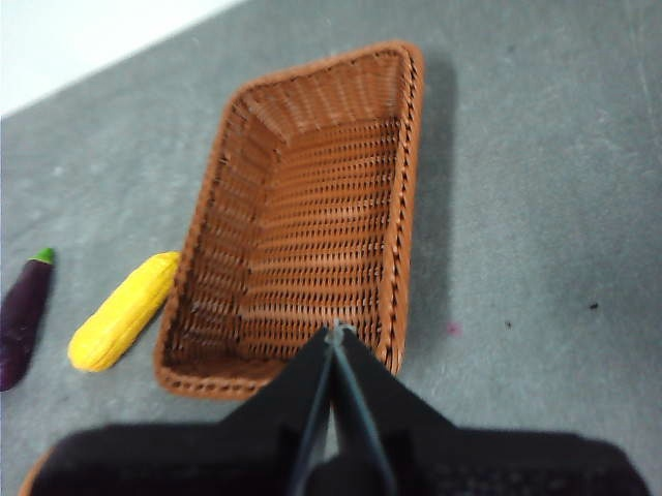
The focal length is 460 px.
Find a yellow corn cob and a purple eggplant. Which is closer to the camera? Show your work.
Yellow corn cob: pixel (107, 335), depth ≈ 42.0 cm
Purple eggplant: pixel (24, 304), depth ≈ 51.0 cm
Comparison: 42.0 < 51.0
Closer: yellow corn cob
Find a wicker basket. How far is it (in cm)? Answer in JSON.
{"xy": [300, 237], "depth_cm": 40.0}
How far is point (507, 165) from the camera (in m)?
0.37
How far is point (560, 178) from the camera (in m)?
0.35
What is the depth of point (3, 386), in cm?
47.6
